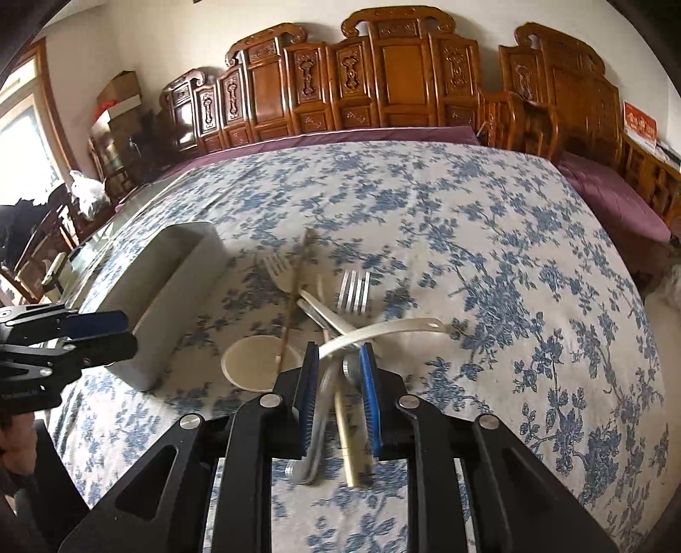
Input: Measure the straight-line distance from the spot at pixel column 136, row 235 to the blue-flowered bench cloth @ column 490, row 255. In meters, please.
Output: 0.678
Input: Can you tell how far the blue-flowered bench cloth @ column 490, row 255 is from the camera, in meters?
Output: 0.245
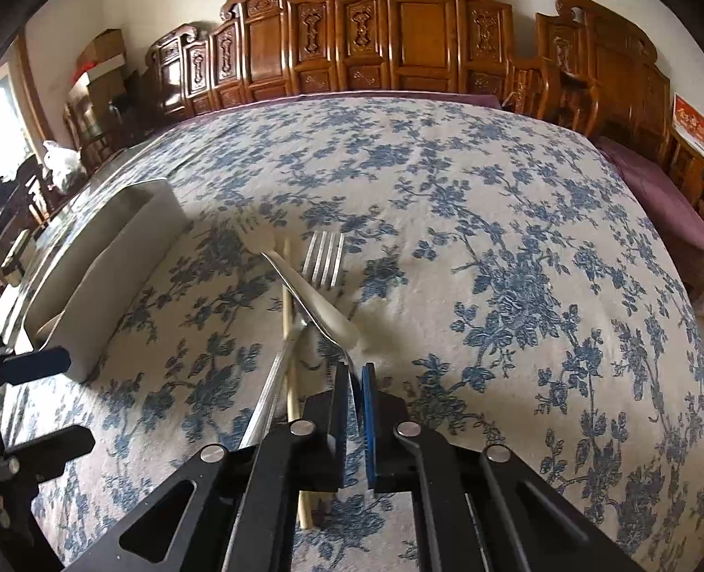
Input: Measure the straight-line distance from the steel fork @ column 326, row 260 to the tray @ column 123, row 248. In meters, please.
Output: 0.176
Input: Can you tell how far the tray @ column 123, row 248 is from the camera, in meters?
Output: 0.183
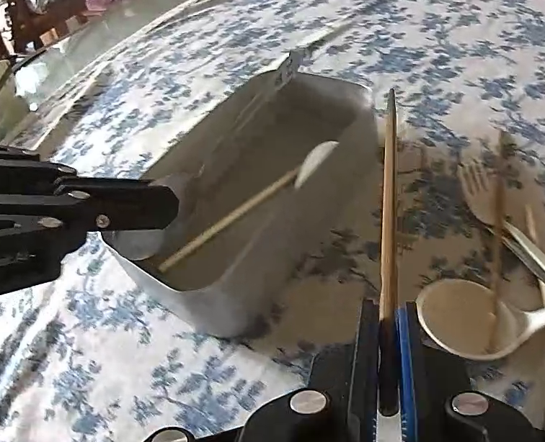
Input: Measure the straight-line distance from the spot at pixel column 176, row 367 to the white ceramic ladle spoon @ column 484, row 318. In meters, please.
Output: 0.190
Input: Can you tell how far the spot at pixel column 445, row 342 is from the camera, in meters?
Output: 0.209
